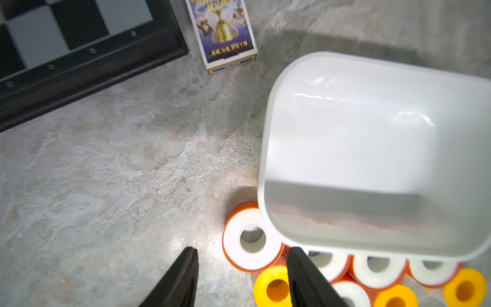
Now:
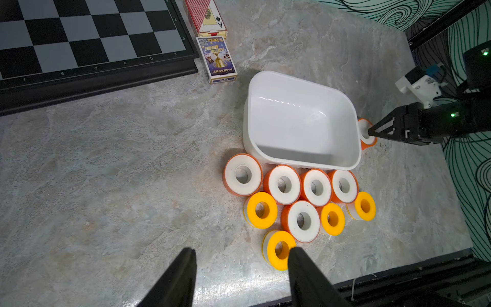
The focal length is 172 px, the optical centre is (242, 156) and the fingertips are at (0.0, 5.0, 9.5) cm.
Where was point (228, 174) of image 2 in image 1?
[228, 240]
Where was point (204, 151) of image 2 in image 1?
[198, 192]
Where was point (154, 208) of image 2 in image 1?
[135, 267]
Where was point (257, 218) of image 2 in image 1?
[268, 301]
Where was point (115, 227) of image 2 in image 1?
[93, 287]
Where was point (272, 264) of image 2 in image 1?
out of view
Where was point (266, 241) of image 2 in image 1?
out of view
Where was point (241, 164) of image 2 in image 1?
[250, 223]
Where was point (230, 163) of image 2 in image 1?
[234, 222]
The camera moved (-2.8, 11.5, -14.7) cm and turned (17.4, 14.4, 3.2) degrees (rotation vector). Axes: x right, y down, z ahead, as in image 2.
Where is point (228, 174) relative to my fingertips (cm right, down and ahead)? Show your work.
Match in image 1: (228, 240)
Lens distortion: small
With the camera's turn undone = (228, 240) rotated by (-17.4, -14.4, -3.2) degrees = (181, 330)
Parallax in y = 330 - 174 = 156 px
Pixels from centre = 330 - 156 = 174 px
Depth = (focal length * move down - pixels from centre * move ahead) / parallax = (172 * 11.5 - 174 * (-14.7)) / 156 = (1978 - (-2557.8)) / 156 = 4535.8 / 156 = 29.1 cm
Right of the camera = (x - centre x) * depth / focal length = (228 - 242) * 29.1 / 172 = -2.4 cm
Down from the camera = (y - centre y) * depth / focal length = (174 - 156) * 29.1 / 172 = 3.0 cm
From the fingertips = (right, down, depth) - fingertips = (-2.4, 3.0, 29.1) - (0.0, 5.0, 9.5) = (-2.4, -2.0, 19.6) cm
Between the fingers? no
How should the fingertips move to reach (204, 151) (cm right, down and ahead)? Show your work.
Match in image 1: (198, 192)
Lens distortion: small
With the camera's turn undone = (198, 192) rotated by (-17.4, -14.4, -3.2) degrees = (142, 265)
Parallax in y = 265 - 151 = 114 px
Pixels from centre = 265 - 156 = 109 px
Depth = (focal length * move down - pixels from centre * move ahead) / parallax = (172 * 11.5 - 109 * (-14.7)) / 114 = (1978 - (-1602.3)) / 114 = 3580.3 / 114 = 31.4 cm
Right of the camera = (x - centre x) * depth / focal length = (204 - 242) * 31.4 / 172 = -6.9 cm
Down from the camera = (y - centre y) * depth / focal length = (151 - 156) * 31.4 / 172 = -0.9 cm
From the fingertips = (right, down, depth) - fingertips = (-6.9, -0.9, 31.4) - (0.0, 5.0, 9.5) = (-6.9, -5.9, 21.9) cm
Between the fingers? no
